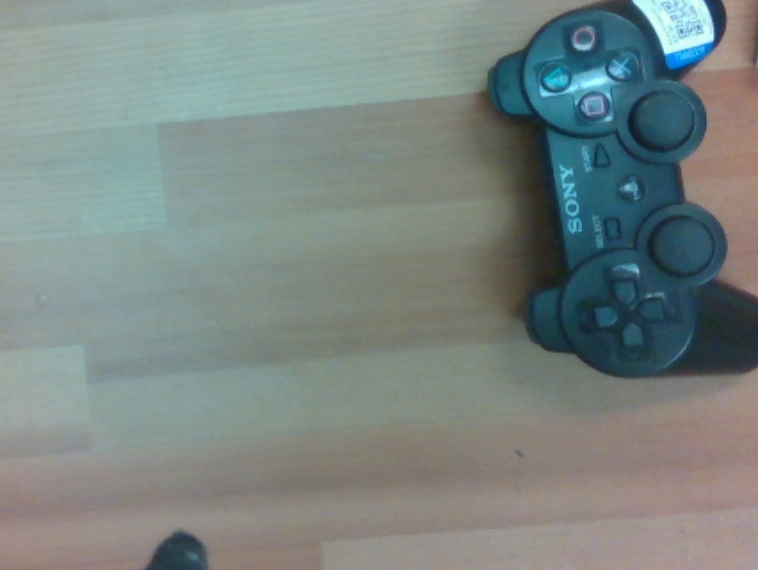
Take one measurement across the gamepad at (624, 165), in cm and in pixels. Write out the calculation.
Physical size ≈ 13.3 cm
Opposite edges: (599, 3), (658, 373)
Apparent size = √((658 - 599)² + (373 - 3)²) = 375 px
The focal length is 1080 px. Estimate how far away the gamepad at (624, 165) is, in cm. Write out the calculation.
Depth = focal length × physical size / apparent size = 1080 × 13.3 / 375 = 38.3 cm
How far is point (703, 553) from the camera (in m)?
0.43
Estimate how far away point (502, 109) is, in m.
0.40
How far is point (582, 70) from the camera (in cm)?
39.2
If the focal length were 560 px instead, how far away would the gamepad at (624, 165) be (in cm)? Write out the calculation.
Depth = focal length × physical size / apparent size = 560 × 13.3 / 375 = 19.9 cm
